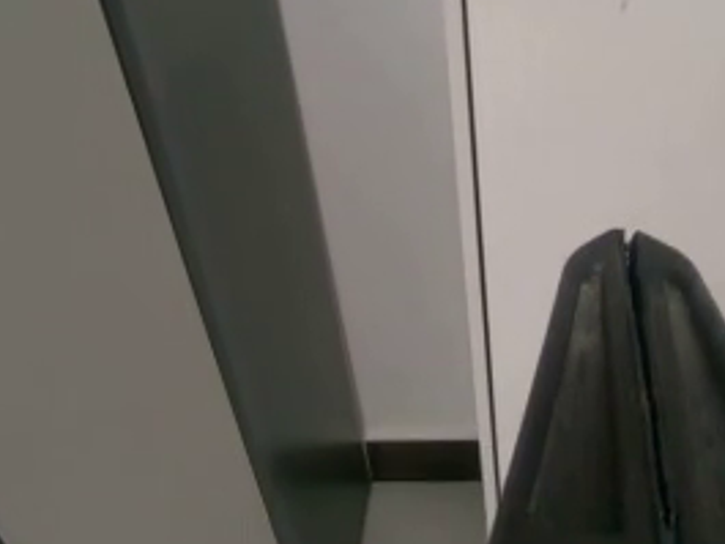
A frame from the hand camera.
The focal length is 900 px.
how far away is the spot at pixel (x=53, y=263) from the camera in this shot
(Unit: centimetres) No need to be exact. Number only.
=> 61
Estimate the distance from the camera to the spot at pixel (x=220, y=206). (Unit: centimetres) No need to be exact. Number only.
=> 62
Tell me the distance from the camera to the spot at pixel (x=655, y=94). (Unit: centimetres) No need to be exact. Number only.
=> 47
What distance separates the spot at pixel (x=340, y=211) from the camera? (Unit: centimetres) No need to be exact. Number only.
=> 87
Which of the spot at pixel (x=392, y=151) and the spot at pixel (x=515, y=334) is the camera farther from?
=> spot at pixel (x=392, y=151)
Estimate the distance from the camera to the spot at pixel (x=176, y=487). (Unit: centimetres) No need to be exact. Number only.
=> 73
